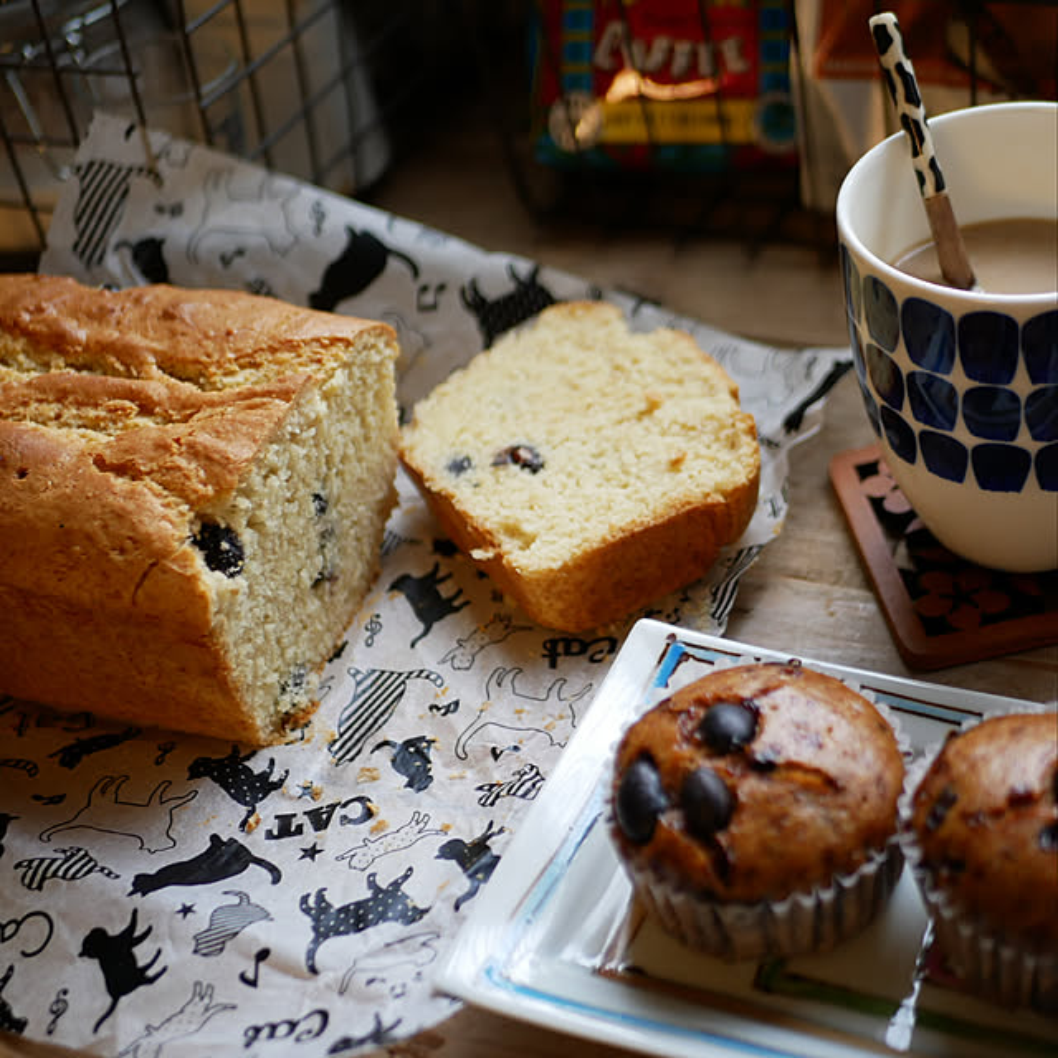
Query: In this image, which is closer: the muffin paper liner @ [774, 918] or the striped wooden stirrer @ [923, 151]?
Result: the muffin paper liner
Query: Checking: how far is the muffin paper liner @ [774, 918] from the striped wooden stirrer @ [923, 151] (centimetres)? Roughly is fine.
Result: 19 centimetres
Query: Does the camera see the point at [395, 681] at a greater distance than the blue and white mug @ [959, 339]? Answer yes or no.
Result: yes
Query: I need the depth offset of the point at [949, 47] relative to the blueberry muffin @ [761, 809], please. Report lengths in centimetres. Roughly is fine.
Result: 19 centimetres
